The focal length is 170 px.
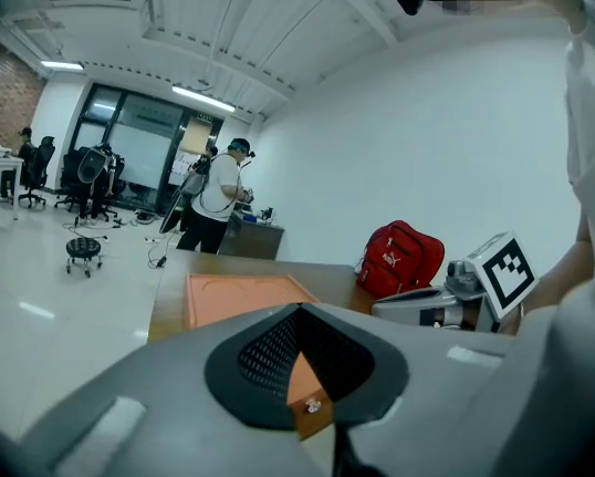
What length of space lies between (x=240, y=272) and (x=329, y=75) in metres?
2.392

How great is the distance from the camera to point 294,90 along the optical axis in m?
2.079

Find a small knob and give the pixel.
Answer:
(313, 405)

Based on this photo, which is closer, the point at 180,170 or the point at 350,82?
the point at 350,82

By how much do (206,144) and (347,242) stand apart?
12.006ft

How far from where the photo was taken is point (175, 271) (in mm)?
379

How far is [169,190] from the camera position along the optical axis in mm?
2919

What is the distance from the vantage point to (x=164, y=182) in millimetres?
2816

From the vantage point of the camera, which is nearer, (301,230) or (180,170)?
(301,230)

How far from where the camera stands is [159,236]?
201.0cm

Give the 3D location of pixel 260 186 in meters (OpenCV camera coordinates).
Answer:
(-0.557, -0.780, 2.390)

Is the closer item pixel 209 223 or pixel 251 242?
pixel 209 223

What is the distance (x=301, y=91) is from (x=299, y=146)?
1.137 m

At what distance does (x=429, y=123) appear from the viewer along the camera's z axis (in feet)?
2.328

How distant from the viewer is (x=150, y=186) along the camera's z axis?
2715 millimetres

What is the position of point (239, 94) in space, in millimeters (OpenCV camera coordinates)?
(-1094, -2704, 2402)

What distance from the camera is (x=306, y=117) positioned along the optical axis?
173.8 centimetres

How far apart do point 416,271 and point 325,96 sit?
1.968m
